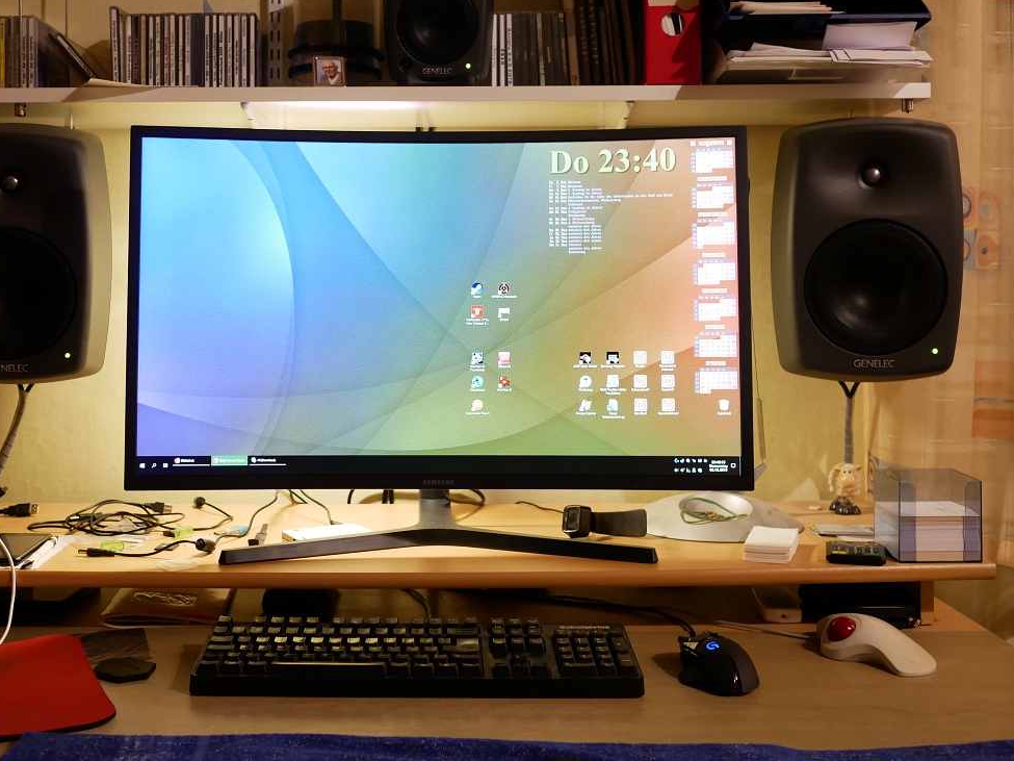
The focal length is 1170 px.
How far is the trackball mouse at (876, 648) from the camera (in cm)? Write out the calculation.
Opposite edges: (817, 628), (933, 658)
Physical size ~ 13.1 cm
Apparent size = sqrt((933 - 817)**2 + (658 - 628)**2) = 120 px
Distance from the camera = focal length * physical size / apparent size = 1170 * 13.1 / 120 = 127.7 cm
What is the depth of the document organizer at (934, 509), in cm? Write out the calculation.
Opposite edges: (874, 515), (981, 515)
Physical size ~ 12.1 cm
Apparent size = 981 - 874 = 107 px
Distance from the camera = focal length * physical size / apparent size = 1170 * 12.1 / 107 = 132.3 cm
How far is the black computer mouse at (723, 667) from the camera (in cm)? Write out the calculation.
Opposite edges: (678, 675), (758, 675)
Physical size ~ 8.3 cm
Apparent size = 758 - 678 = 80 px
Distance from the camera = focal length * physical size / apparent size = 1170 * 8.3 / 80 = 121.4 cm
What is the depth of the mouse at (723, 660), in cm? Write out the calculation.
Opposite edges: (678, 674), (758, 674)
Physical size ~ 8.2 cm
Apparent size = 758 - 678 = 80 px
Distance from the camera = focal length * physical size / apparent size = 1170 * 8.2 / 80 = 119.9 cm
